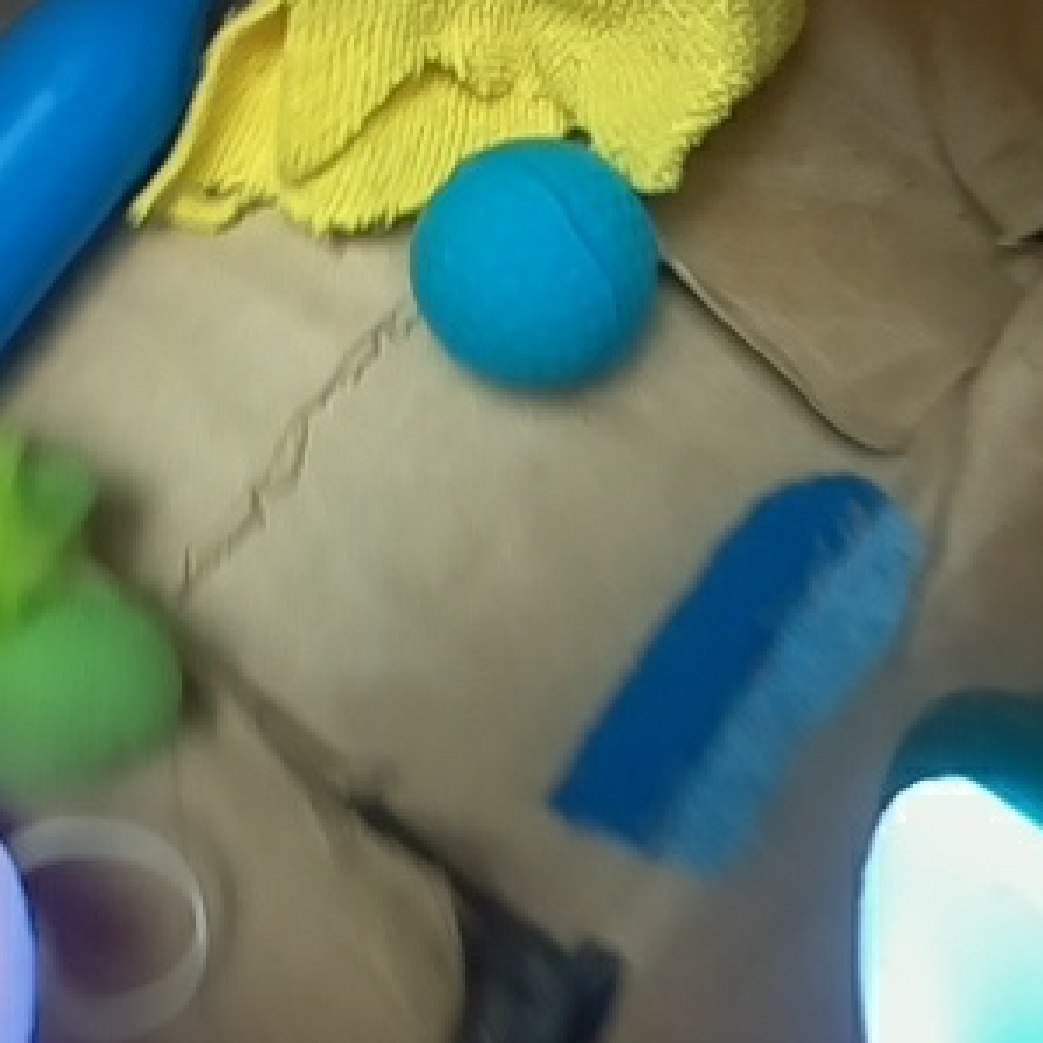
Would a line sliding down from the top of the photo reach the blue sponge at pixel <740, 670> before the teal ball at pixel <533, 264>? no
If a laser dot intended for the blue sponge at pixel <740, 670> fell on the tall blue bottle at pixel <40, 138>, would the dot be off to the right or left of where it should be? left
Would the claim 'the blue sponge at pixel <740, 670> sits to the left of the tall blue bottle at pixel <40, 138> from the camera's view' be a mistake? yes
